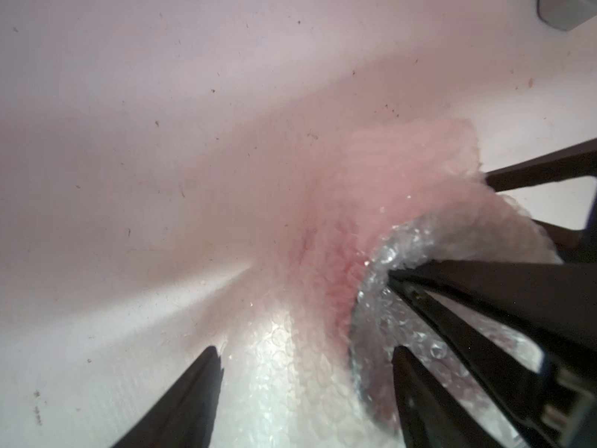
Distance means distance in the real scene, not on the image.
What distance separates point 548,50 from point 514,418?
299 millimetres

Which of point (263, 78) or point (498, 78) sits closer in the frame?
point (263, 78)

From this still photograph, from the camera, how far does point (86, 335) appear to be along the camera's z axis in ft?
0.441

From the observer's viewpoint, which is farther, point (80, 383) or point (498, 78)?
point (498, 78)

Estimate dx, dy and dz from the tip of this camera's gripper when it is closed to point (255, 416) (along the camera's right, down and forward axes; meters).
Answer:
(-0.031, 0.070, 0.072)

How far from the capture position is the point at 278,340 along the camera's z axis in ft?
0.551

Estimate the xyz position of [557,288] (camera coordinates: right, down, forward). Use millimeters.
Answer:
(66, 15, 62)

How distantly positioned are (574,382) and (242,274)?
140 millimetres

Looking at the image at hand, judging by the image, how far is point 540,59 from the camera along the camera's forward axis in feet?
0.722

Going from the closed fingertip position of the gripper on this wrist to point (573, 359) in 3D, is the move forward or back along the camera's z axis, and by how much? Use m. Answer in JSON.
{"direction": "back", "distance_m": 0.039}

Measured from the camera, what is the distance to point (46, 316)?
0.129 meters

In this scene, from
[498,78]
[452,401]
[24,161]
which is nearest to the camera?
[452,401]

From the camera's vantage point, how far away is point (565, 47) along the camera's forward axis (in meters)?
0.229

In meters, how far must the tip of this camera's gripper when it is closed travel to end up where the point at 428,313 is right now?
0.055

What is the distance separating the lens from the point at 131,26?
0.129m

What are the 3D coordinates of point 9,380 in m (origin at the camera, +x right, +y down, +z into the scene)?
(-0.141, 0.072, 0.127)

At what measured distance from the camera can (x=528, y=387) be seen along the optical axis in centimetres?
8.1

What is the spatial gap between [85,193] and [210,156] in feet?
0.207

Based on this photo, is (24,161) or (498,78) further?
(498,78)

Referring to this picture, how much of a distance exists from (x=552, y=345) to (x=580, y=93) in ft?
1.047

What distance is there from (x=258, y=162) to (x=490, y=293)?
126 millimetres

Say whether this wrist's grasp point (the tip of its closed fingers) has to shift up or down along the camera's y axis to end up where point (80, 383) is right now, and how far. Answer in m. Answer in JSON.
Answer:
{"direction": "down", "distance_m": 0.030}

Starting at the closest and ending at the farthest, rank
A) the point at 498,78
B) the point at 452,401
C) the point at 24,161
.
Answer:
the point at 452,401 < the point at 24,161 < the point at 498,78

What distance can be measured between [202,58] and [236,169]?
5.9 centimetres

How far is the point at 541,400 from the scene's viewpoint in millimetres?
71

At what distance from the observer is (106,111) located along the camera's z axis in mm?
128

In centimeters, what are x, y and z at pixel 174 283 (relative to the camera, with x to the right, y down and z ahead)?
(-7.1, 3.2, 14.5)
